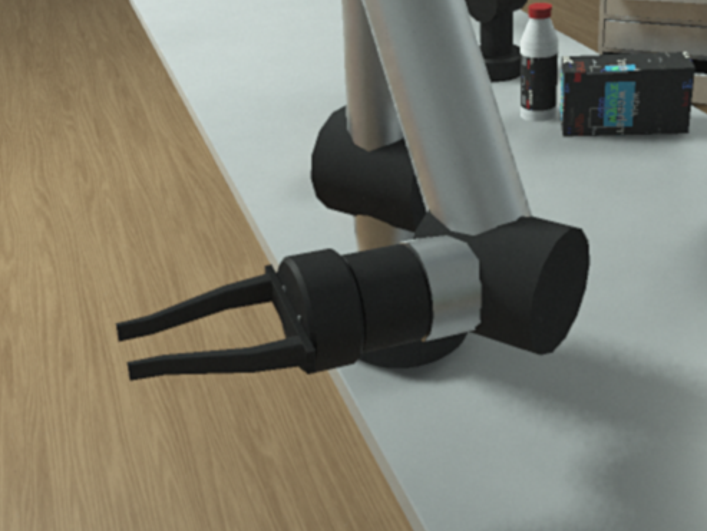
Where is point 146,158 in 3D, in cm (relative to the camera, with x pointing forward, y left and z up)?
(291.3, 60.2, 31.1)

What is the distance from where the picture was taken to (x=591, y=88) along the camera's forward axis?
1.269m

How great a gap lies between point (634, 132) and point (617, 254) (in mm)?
310

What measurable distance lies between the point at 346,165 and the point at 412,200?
6.8cm

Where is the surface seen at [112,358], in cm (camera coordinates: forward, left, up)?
(205.3, 49.6, -19.0)

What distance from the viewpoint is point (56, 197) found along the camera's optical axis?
273.6cm

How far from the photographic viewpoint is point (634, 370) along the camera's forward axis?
0.873 metres

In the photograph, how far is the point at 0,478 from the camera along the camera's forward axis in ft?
5.781

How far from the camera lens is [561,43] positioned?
5.315ft

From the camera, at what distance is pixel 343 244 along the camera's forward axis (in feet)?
3.638

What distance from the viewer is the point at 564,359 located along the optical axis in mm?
895

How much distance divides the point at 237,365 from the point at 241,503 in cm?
106.4

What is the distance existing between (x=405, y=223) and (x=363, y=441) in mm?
1001

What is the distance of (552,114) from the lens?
1.359 metres
